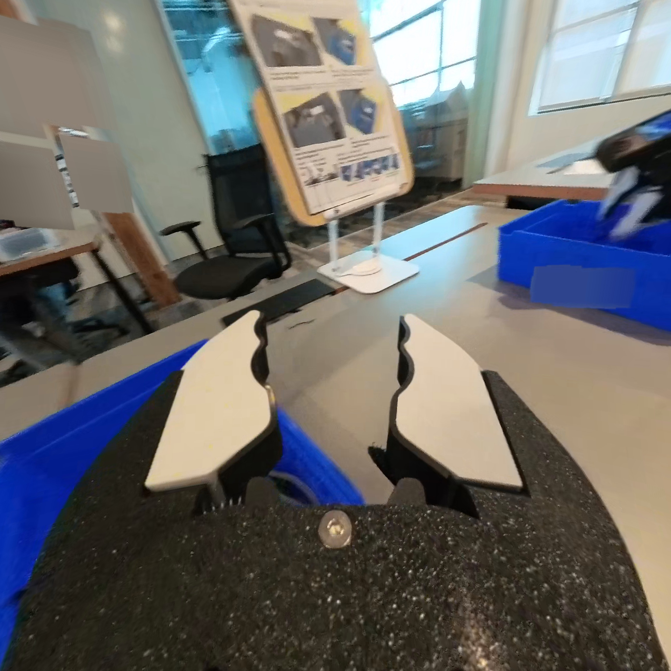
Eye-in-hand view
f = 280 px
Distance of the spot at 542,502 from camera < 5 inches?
yes
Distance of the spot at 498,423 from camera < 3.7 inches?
yes
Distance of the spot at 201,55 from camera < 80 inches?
no
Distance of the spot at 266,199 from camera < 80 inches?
yes
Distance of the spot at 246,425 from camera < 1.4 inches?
no
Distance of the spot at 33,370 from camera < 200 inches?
yes
